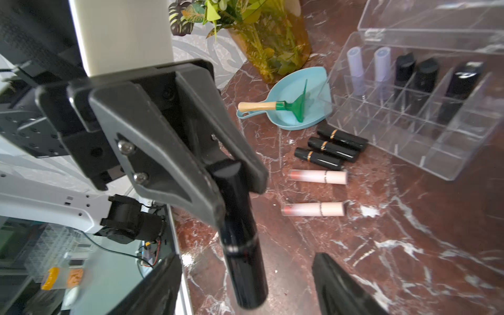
[request] In gripper coordinates, how is the organizer at x=452, y=32 offset from the fingertips (centimeters)? Leave out the unit. Positive means right and down and forward.
[reply] 21.0, -11.5, 15.6
[request] How far must I translate sideways so my jaws align with the glossy black lipstick tube at x=342, y=152 (centimeters)? Leave out the unit. Use signs: + is right.
[reply] 14.7
[request] Relative to my fingertips, how far to the side is the pink tube at x=314, y=176 (centimeters)? Leave out the unit. Positive means right.
[reply] 10.8
[request] Along the tool's pointing axis, how far past the tip is the glossy black lipstick tube at x=342, y=152 (centimeters)? Leave out the unit.
[reply] 18.9
[request] From this vantage point, how far off is the pink tube at x=314, y=176 (centimeters)? Leave out the unit.
[reply] 28.7
